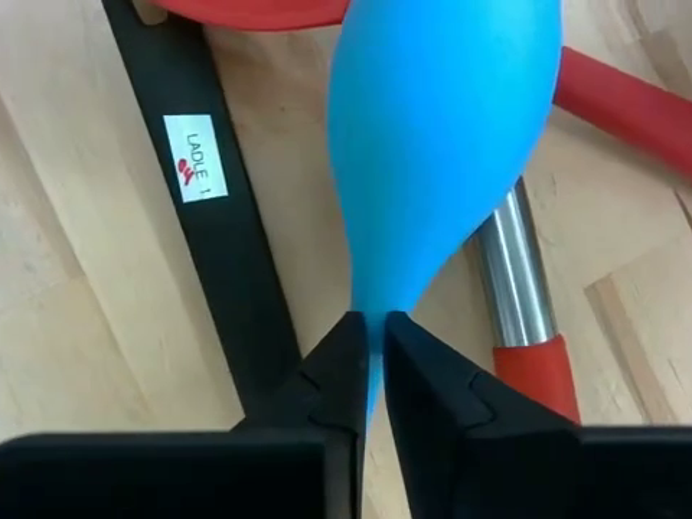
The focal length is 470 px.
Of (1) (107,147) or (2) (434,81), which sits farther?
(1) (107,147)

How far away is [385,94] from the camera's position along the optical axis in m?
0.09

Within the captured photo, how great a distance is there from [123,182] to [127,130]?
1.5 cm

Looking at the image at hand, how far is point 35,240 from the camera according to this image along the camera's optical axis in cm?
12.4

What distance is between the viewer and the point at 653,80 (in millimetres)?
150

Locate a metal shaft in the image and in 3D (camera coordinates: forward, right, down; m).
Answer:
(513, 289), at (0.128, 0.045, 0.008)

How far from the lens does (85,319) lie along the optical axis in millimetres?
125

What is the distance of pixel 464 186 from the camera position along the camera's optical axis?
0.10 meters

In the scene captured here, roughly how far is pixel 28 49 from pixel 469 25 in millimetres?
117

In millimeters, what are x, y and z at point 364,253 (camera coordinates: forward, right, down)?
(102, 4, -1)

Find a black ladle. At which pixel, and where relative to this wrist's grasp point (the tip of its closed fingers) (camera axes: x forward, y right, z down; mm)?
(205, 216), offset (18, -47, -30)

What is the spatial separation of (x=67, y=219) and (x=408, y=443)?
10.5 cm

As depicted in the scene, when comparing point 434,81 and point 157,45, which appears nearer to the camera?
point 434,81

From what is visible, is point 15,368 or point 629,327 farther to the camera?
point 629,327

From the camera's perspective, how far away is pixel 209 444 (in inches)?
1.34

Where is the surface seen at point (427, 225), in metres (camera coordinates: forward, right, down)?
(0.098, 0.017, -0.007)

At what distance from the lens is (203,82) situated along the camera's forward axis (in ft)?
0.42

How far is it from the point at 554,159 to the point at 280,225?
85 millimetres

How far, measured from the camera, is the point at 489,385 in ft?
0.23
